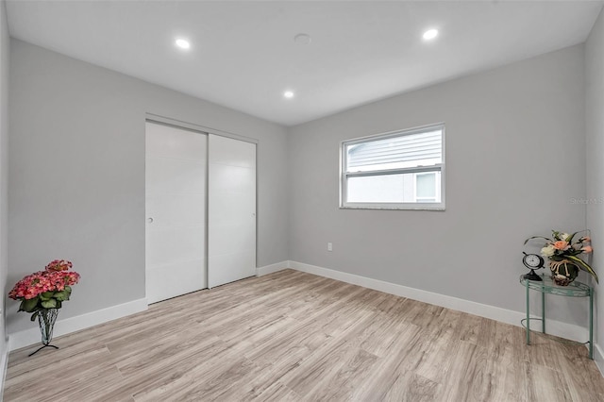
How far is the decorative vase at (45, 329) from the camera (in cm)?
201.0
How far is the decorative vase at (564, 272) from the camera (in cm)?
196.7
